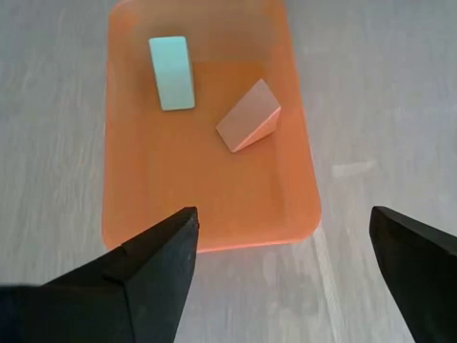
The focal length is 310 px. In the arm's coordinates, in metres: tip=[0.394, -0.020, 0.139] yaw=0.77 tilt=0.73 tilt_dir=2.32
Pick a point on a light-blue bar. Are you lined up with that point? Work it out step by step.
Light-blue bar: at (172, 72)
Spot straight below the gripper: (262, 261)
Error right in the picture: about -0.074 m
Error up in the picture: about 0.143 m
Picture right, in the arm's axes = (cos(yaw), sin(yaw)) = (cos(0.77), sin(0.77)) = (0.718, 0.696)
Picture up, in the arm's axes = (-sin(yaw), cos(yaw)) = (-0.696, 0.718)
Move = error right * picture right + error up * picture up = -0.074 * (0.718, 0.696) + 0.143 * (-0.696, 0.718) = (-0.153, 0.051) m
Target = tip + move = (0.394, -0.020) + (-0.153, 0.051) = (0.241, 0.031) m
Distance to move = sqrt((-0.153)^2 + 0.051^2) = 0.161 m
Lined up (within 0.02 m)? 0.161 >= 0.02, so no
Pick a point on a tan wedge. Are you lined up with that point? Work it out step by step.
Tan wedge: at (250, 117)
Spot straight below the gripper: (262, 261)
Error right in the picture: about -0.010 m
Error up in the picture: about 0.106 m
Picture right, in the arm's axes = (cos(yaw), sin(yaw)) = (cos(0.77), sin(0.77)) = (0.718, 0.696)
Picture up, in the arm's axes = (-sin(yaw), cos(yaw)) = (-0.696, 0.718)
Move = error right * picture right + error up * picture up = -0.010 * (0.718, 0.696) + 0.106 * (-0.696, 0.718) = (-0.081, 0.069) m
Target = tip + move = (0.394, -0.020) + (-0.081, 0.069) = (0.313, 0.049) m
Distance to move = sqrt((-0.081)^2 + 0.069^2) = 0.106 m
Lined up (within 0.02 m)? 0.106 >= 0.02, so no
